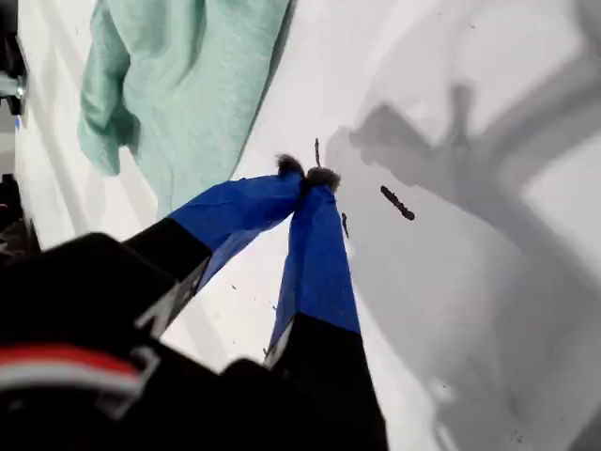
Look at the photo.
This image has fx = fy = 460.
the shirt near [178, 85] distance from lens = 11.5 inches
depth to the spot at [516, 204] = 6.4 inches
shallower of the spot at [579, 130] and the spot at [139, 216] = The spot at [579, 130]
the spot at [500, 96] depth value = 6.2 inches
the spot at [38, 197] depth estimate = 26.3 inches
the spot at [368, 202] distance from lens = 8.3 inches
